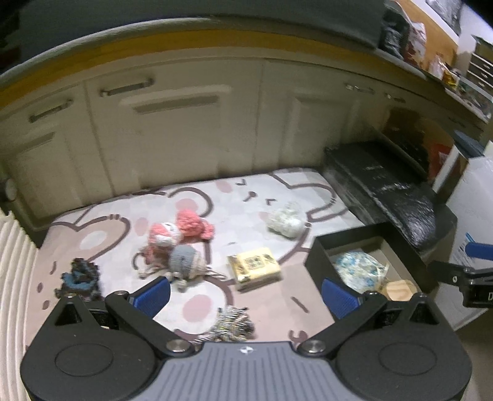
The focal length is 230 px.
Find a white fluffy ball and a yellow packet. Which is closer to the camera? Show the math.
White fluffy ball: pixel (285, 221), depth: about 42.5 cm
Yellow packet: pixel (254, 267), depth: about 35.7 cm
Depths: 35.7 < 42.5
Closer to the camera: yellow packet
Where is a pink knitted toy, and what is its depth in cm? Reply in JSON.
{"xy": [190, 225], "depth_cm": 39.6}
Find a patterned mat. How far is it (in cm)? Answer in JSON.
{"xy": [240, 197], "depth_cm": 51.2}
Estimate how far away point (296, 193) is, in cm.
53.9
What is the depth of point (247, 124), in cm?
47.8
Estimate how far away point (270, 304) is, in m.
0.340
